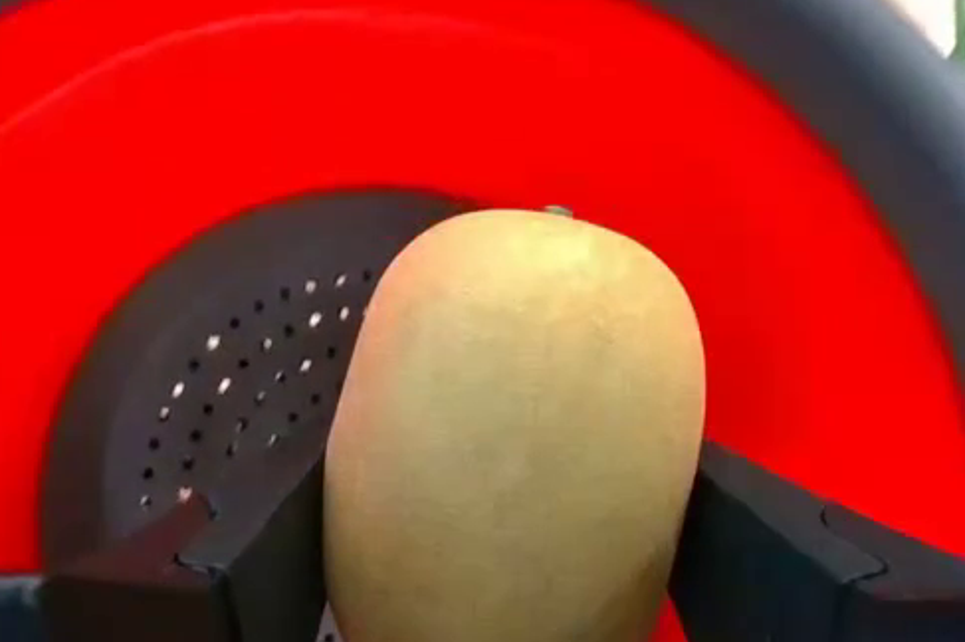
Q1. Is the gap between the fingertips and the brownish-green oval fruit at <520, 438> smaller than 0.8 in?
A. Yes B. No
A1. B

